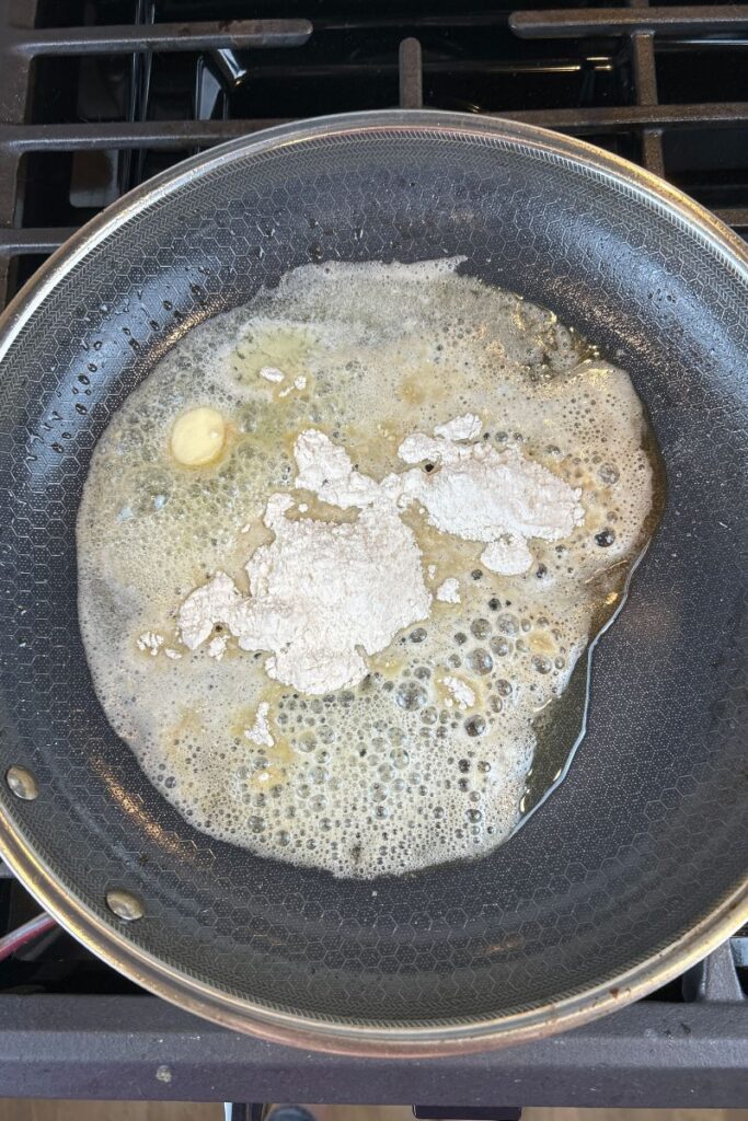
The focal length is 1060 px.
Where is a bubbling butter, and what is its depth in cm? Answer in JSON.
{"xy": [360, 561], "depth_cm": 36.7}
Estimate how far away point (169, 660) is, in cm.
36.8
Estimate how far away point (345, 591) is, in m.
0.364
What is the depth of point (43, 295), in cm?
35.8
